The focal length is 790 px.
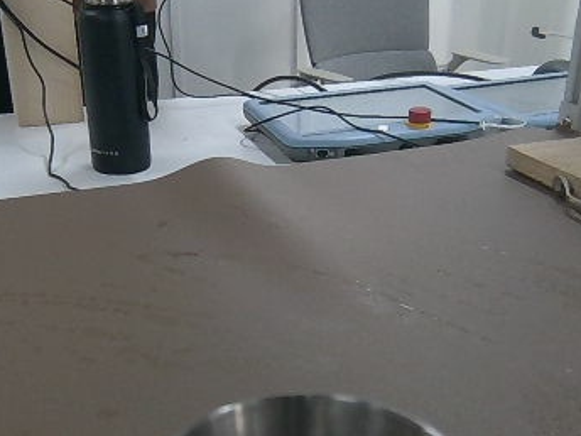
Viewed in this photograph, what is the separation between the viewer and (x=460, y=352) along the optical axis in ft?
1.18

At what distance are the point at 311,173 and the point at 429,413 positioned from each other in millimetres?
306

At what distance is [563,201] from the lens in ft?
1.80

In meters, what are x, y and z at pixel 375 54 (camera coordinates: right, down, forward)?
(0.242, -0.463, 2.301)

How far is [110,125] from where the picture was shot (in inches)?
35.50

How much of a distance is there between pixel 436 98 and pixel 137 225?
0.72 meters

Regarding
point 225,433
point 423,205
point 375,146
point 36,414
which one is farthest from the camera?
point 375,146

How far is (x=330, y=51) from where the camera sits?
2.24m

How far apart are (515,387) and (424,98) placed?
834mm

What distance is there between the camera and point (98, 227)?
0.50 metres

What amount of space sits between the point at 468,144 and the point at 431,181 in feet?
0.34

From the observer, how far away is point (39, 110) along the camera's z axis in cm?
111.0

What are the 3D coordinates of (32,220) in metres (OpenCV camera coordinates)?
(-0.167, 0.002, 0.507)

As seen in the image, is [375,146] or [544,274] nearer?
[544,274]

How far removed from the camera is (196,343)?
0.36 metres

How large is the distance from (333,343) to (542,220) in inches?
8.40

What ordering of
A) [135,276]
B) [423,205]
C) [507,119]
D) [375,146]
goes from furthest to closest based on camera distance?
[507,119]
[375,146]
[423,205]
[135,276]

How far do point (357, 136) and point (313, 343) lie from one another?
625 millimetres

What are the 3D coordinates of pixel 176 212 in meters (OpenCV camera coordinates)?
(-0.076, -0.004, 0.522)

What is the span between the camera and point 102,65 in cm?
87.7

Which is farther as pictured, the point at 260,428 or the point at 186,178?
the point at 186,178

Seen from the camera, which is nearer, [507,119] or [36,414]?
[36,414]

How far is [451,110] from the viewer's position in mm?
1074
